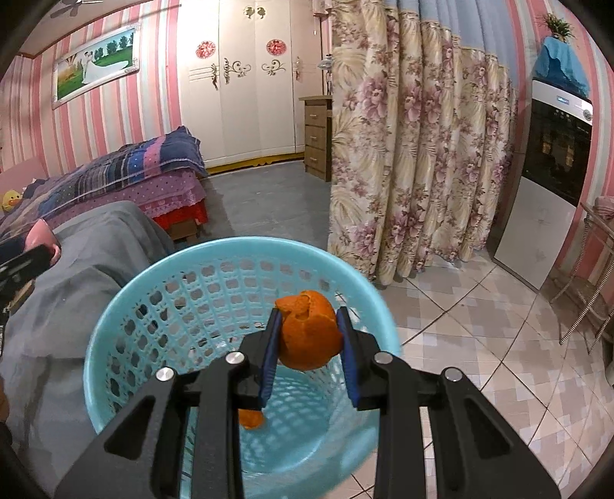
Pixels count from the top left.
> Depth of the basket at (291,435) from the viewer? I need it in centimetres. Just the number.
25.7
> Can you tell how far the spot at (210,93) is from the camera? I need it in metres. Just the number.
1.807
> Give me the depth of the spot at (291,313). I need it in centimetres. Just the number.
11.0
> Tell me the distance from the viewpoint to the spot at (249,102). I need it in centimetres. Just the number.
204.0
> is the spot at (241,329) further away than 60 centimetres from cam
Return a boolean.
False
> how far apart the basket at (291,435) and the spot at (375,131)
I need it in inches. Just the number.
23.9
